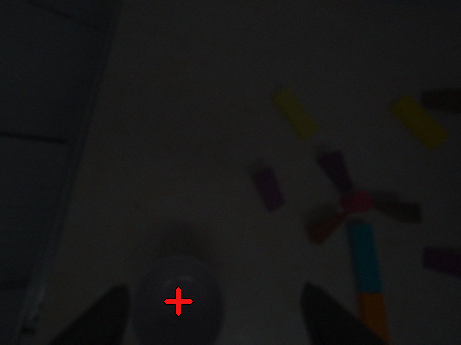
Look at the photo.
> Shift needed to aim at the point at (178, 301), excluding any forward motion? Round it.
Left 5 cm and down 18 cm.
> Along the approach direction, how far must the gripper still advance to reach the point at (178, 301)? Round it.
About 11 cm.
